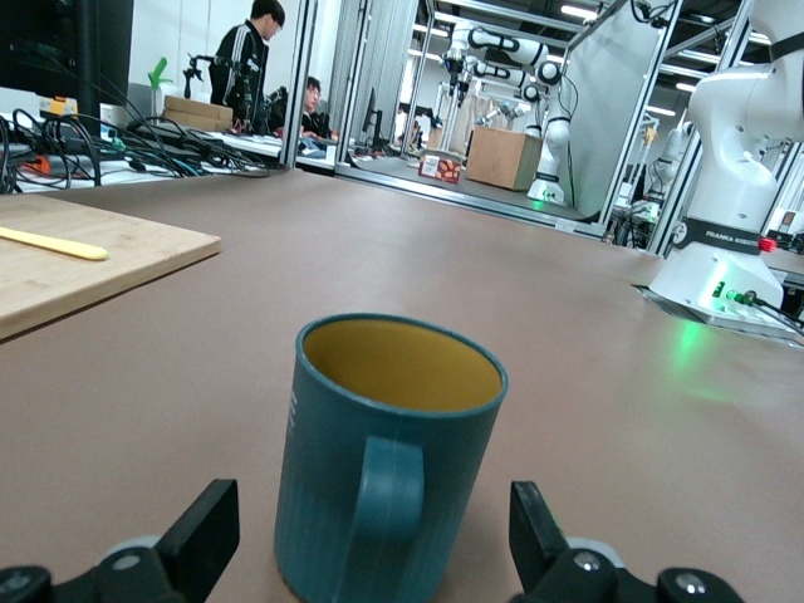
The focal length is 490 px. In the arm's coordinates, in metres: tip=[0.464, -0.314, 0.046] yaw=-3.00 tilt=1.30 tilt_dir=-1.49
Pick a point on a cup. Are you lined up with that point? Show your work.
Cup: at (387, 466)
Spot straight below the gripper: (375, 491)
Gap right in the image: about 0.000 m
Gap up in the image: about -0.015 m, after correcting for the viewing angle (in raw pixels, the point is above the landing spot)
Image right, in the arm's axes = (cos(yaw), sin(yaw)) = (cos(-3.00), sin(-3.00)) = (-0.990, -0.141)
Image up, in the arm's axes = (-sin(yaw), cos(yaw)) = (0.141, -0.990)
Move = gap right * image right + gap up * image up = 0.000 * (-0.990, -0.141) + (-0.015) * (0.141, -0.990) = (-0.002, 0.015) m
Target = tip + move = (0.464, -0.314) + (-0.002, 0.015) = (0.462, -0.299) m
Distance to move = sqrt((-0.002)^2 + 0.015^2) = 0.015 m
Lined up (within 0.02 m)? 0.015 < 0.02, so yes
